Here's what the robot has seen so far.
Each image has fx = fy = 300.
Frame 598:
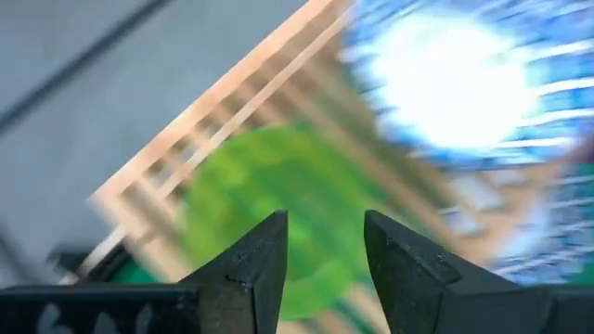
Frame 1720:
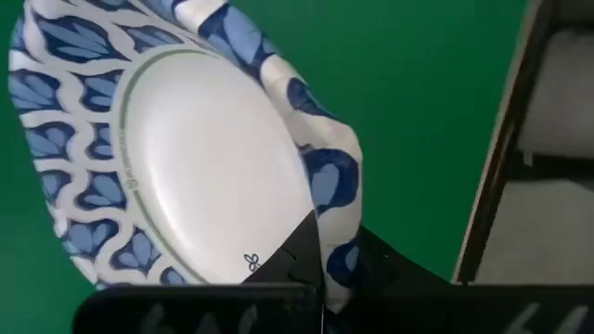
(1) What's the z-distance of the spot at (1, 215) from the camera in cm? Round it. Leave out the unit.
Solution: 22
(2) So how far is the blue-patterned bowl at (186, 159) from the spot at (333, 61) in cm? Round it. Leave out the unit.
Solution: 13
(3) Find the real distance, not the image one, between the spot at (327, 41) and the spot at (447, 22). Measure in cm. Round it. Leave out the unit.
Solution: 9
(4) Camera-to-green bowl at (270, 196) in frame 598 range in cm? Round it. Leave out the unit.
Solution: 22
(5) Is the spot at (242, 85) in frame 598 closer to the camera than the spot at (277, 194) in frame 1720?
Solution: Nope.
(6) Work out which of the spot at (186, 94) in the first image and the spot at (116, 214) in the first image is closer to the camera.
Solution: spot at (116, 214) in the first image
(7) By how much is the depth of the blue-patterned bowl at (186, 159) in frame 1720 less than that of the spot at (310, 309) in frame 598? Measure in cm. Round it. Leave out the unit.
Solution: 3
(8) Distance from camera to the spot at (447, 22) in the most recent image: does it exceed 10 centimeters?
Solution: Yep.
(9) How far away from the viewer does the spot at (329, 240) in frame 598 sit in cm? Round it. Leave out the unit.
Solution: 22
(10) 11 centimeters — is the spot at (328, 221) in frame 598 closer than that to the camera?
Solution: Nope.
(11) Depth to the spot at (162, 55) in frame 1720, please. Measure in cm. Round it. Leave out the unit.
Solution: 14
